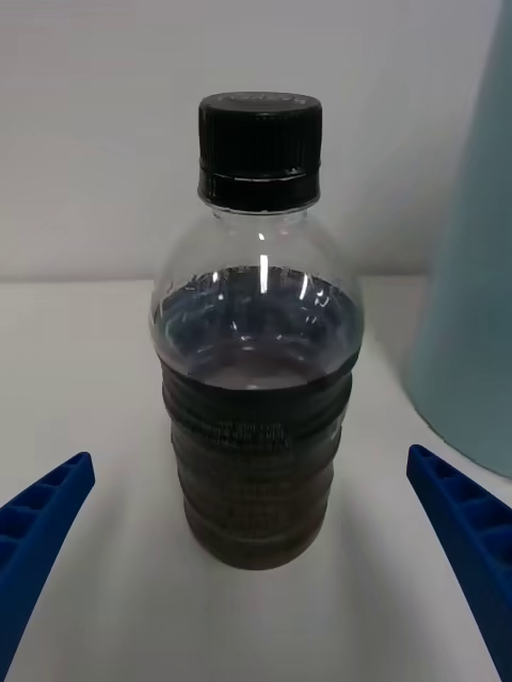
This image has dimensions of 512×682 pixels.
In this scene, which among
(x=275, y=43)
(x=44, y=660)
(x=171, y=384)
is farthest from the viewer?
(x=275, y=43)

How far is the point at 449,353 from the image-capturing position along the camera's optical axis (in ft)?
0.72

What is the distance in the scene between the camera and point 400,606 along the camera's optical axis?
17.3 centimetres

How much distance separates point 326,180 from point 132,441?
248 millimetres

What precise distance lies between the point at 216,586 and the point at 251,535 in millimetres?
37

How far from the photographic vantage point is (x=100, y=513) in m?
0.21

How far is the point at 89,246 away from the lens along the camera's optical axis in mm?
376

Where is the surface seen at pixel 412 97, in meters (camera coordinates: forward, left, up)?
(0.302, -0.115, 0.179)

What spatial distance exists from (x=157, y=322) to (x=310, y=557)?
0.440 feet

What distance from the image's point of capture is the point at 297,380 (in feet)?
0.38

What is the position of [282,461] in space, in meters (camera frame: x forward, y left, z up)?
(0.135, -0.009, -0.038)

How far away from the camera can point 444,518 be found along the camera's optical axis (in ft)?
0.39

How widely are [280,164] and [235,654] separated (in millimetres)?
174

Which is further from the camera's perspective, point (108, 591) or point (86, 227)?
point (86, 227)

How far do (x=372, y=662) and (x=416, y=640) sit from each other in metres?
0.02

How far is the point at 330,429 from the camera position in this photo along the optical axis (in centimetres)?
14.2

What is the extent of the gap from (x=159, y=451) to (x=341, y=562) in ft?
0.37

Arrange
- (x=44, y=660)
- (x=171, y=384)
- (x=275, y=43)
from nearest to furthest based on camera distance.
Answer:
(x=171, y=384) → (x=44, y=660) → (x=275, y=43)

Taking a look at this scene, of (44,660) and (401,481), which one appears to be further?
(401,481)

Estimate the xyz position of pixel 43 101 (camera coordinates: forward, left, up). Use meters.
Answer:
(0.307, 0.156, 0.179)

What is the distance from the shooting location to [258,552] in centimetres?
17.4

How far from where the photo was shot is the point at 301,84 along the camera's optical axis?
0.978 ft

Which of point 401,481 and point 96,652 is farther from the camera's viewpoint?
point 401,481
